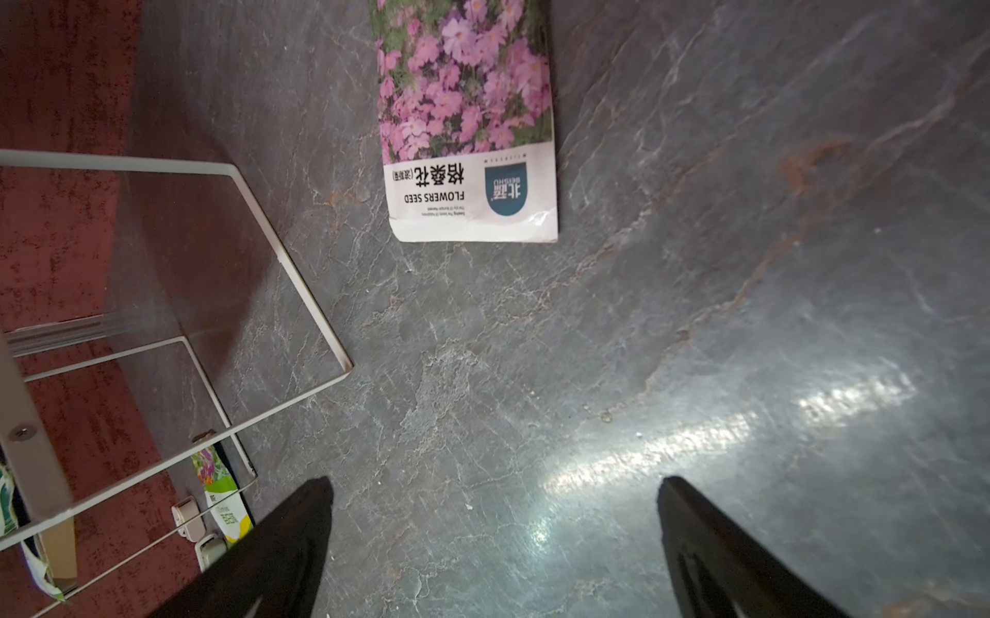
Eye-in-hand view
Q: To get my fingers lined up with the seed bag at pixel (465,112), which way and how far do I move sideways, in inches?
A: 0.5 in left
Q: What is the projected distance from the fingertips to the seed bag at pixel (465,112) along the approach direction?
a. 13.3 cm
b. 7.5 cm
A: a.
